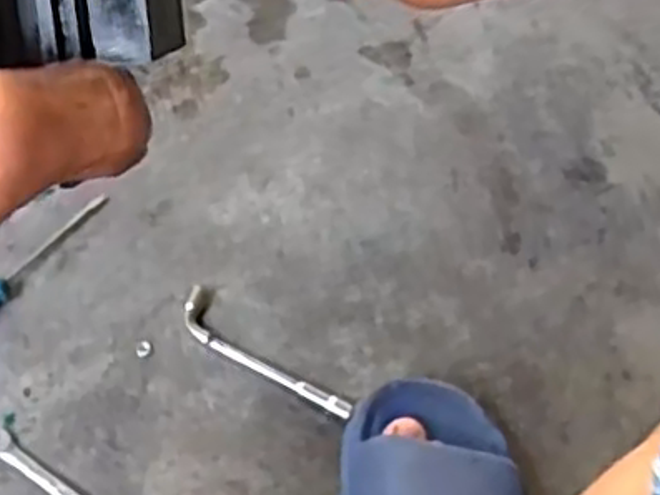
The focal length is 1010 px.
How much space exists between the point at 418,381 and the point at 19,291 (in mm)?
291

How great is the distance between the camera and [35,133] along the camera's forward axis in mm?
187

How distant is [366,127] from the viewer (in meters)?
0.814

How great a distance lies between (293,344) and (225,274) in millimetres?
73

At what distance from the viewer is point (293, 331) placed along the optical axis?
736mm

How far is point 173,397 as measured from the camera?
2.306 ft

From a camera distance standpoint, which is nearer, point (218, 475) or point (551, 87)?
point (218, 475)

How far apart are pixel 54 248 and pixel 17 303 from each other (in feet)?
0.167

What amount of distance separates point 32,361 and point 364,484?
9.75 inches

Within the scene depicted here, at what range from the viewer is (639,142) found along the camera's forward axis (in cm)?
84.1

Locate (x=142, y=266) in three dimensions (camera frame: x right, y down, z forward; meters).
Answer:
(-0.139, 0.014, 0.743)

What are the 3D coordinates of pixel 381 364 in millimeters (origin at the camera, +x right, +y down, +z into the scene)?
(37, 85, 734)

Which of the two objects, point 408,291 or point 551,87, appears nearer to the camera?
point 408,291

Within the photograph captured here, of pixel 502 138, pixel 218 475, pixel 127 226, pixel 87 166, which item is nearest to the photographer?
pixel 87 166

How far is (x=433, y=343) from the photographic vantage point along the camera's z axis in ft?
2.447

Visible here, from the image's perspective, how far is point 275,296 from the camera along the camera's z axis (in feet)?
2.446

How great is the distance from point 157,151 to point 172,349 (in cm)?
16.0

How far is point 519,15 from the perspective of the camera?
35.42 inches

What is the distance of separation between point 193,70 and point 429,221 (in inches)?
8.81

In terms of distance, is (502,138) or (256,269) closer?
(256,269)

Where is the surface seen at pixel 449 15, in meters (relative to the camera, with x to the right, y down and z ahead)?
(0.100, -0.195, 0.878)

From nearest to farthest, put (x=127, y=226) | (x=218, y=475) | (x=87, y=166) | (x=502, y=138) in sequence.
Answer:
(x=87, y=166), (x=218, y=475), (x=127, y=226), (x=502, y=138)

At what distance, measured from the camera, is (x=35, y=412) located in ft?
2.239
